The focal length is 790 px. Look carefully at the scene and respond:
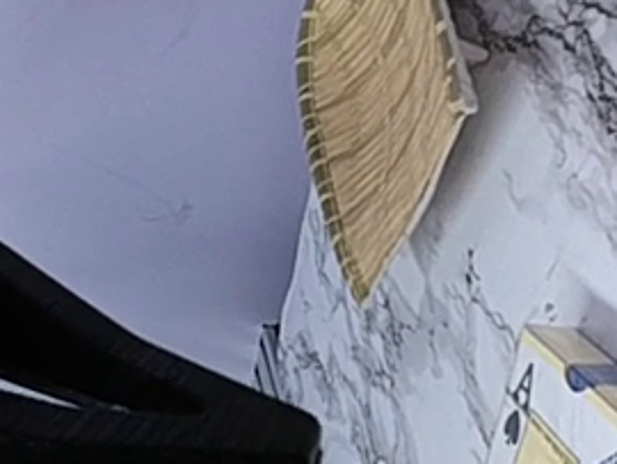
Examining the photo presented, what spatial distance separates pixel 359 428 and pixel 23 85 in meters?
0.324

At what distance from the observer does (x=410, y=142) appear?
0.325 metres

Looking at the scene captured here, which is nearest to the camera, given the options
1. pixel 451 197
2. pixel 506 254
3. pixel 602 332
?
pixel 602 332

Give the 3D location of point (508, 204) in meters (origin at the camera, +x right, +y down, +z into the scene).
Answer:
(0.073, -0.011, 0.284)

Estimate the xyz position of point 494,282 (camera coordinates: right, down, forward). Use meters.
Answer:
(0.070, 0.018, 0.289)

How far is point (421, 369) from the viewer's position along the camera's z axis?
13.63 inches

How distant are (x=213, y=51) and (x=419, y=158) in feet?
0.922

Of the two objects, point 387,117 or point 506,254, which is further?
point 387,117

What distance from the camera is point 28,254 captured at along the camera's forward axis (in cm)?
57.8

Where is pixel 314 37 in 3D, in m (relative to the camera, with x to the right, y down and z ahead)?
(0.004, -0.114, 0.455)

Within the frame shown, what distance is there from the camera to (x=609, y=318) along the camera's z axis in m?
0.219

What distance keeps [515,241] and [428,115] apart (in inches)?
2.37

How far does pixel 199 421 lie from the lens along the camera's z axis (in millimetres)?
94

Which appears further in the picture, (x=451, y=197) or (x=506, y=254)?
(x=451, y=197)

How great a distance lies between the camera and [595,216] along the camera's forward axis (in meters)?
0.231

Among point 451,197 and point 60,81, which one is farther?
point 60,81

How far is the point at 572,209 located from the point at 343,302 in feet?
0.776

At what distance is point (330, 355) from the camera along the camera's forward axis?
0.482 meters

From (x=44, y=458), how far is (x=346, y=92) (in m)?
0.363

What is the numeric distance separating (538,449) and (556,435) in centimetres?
1.0

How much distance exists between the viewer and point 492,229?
0.296 m

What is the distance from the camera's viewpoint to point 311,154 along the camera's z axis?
422 millimetres

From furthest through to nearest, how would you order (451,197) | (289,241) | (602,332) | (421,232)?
(289,241) > (421,232) > (451,197) > (602,332)
